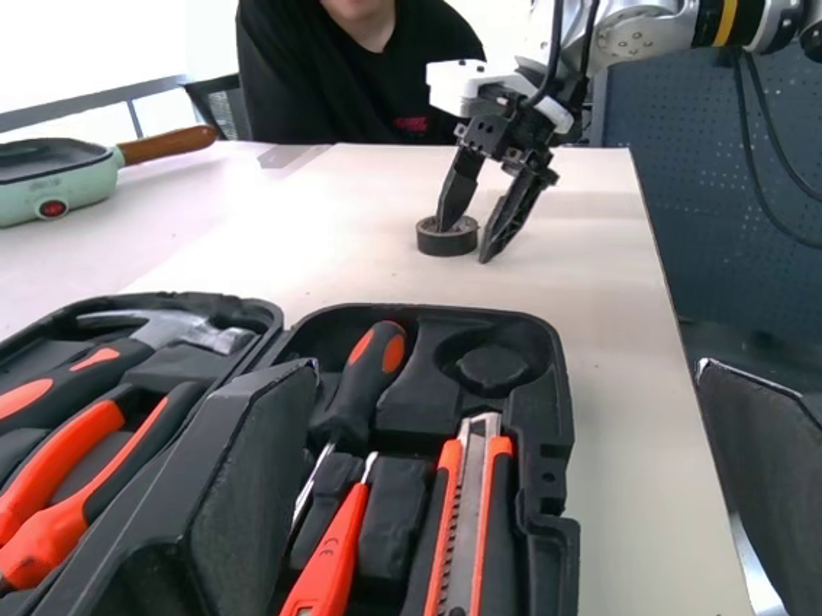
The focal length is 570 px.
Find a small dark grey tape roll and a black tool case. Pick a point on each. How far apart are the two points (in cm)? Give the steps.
Small dark grey tape roll: at (455, 242), depth: about 44.7 cm
Black tool case: at (165, 600), depth: about 6.0 cm
Offset across the image: about 11.3 cm
Depth offset = 44.7 - 6.0 = 38.7 cm
Straight-line distance = sqrt(offset across the image^2 + depth offset^2) = sqrt(11.3^2 + 38.7^2) = 40.3 cm
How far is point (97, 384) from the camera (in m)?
0.268
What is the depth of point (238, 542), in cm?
6.8
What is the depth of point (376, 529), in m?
0.192
